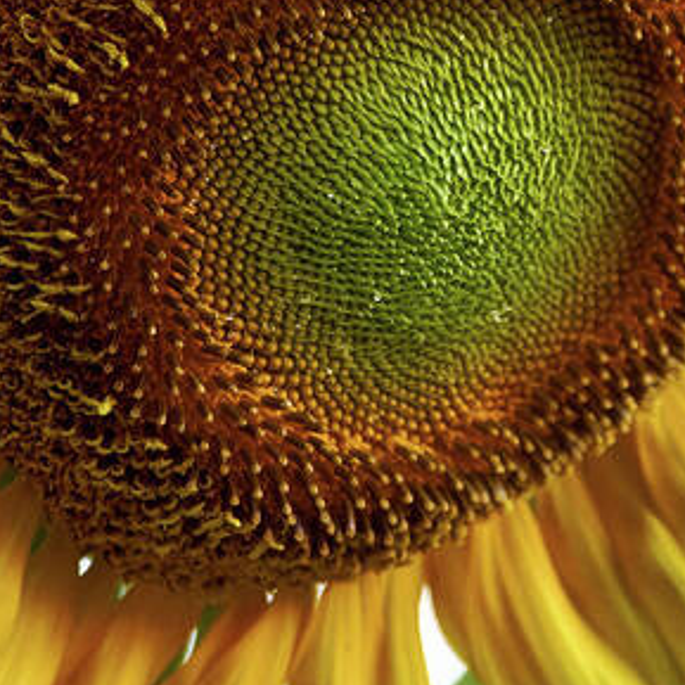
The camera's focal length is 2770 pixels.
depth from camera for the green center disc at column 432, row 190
roughly 0.332 metres
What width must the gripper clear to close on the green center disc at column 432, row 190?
roughly 0.059 metres
